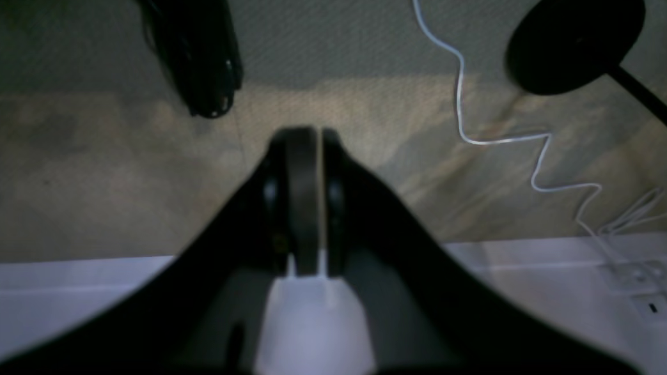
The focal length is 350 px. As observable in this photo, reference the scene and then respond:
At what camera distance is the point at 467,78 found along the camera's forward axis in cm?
68.6

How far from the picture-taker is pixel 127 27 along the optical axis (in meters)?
0.54

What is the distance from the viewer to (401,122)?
752 mm

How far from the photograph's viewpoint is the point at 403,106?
0.72 metres

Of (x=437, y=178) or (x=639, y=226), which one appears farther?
(x=639, y=226)

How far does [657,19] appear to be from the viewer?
0.64 metres

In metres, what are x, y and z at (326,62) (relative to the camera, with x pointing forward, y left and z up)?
(0.627, 0.014, 0.225)

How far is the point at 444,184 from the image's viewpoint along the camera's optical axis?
3.040 feet

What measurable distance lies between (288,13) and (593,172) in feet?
2.95

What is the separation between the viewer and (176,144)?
72.5 centimetres

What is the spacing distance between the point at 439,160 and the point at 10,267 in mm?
1260

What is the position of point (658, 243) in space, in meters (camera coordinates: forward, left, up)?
(1.241, -1.106, -0.191)

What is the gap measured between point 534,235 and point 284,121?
93.4 cm

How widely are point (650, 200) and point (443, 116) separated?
2.734 ft

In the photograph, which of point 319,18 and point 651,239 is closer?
point 319,18

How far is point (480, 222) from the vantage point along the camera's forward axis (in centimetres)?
108.5

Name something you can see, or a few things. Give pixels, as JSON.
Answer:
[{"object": "white cable", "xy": [458, 105]}]

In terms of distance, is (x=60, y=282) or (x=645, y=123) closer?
(x=645, y=123)
